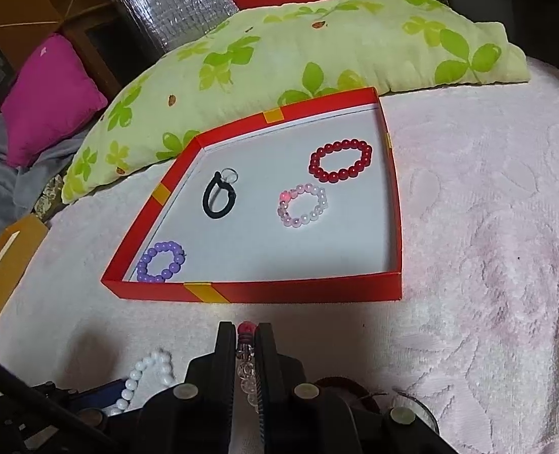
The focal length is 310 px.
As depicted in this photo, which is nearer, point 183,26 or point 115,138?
point 115,138

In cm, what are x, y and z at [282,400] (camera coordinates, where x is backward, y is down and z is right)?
(-7.4, 4.6, 0.2)

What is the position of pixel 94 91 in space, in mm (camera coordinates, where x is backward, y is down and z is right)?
(-711, -401, -509)

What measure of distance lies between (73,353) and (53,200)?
502mm

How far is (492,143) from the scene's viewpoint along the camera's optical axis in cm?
25.1

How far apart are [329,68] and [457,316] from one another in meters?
0.332

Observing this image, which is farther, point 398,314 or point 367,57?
point 367,57

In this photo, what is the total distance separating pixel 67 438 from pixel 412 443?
0.272ft

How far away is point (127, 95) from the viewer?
1.687 feet

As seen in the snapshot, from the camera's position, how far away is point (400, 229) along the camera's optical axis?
18.9 centimetres

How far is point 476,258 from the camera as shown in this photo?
0.604 feet

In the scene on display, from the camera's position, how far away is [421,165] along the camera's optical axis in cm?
26.4

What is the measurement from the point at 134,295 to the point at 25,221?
482mm

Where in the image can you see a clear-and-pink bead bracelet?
(246, 359)

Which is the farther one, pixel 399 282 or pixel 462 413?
pixel 399 282

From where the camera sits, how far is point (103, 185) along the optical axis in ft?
1.887

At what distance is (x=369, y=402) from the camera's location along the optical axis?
0.146 m

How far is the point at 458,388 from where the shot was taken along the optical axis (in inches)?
5.20
